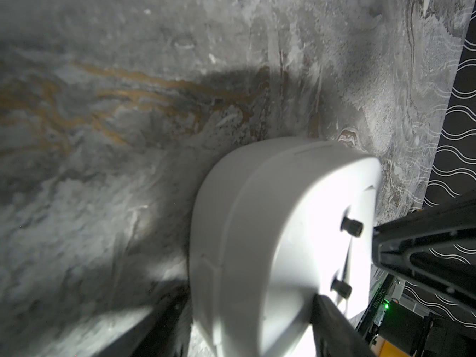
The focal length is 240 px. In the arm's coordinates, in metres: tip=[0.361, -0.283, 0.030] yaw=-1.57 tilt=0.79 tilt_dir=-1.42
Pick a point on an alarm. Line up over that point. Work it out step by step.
Alarm: at (267, 251)
Spot straight below the gripper: (253, 311)
Error right in the picture ≈ -0.011 m (measured parallel to the ground, though from here the point appears right of the landing spot)
Error up in the picture ≈ 0.041 m
Picture right, in the arm's axes = (cos(yaw), sin(yaw)) = (cos(-1.57), sin(-1.57)) = (0.001, -1.000)
Picture up, in the arm's axes = (-sin(yaw), cos(yaw)) = (1.000, 0.001)
Move = error right · picture right + error up · picture up = -0.011 · (0.001, -1.000) + 0.041 · (1.000, 0.001) = (0.041, 0.011) m
Goal = tip + move = (0.361, -0.283) + (0.041, 0.011) = (0.402, -0.272) m
Length of the move = √(0.041² + 0.011²) = 0.042 m
Lined up already (within 0.02 m)? 0.042 ≥ 0.02, so no
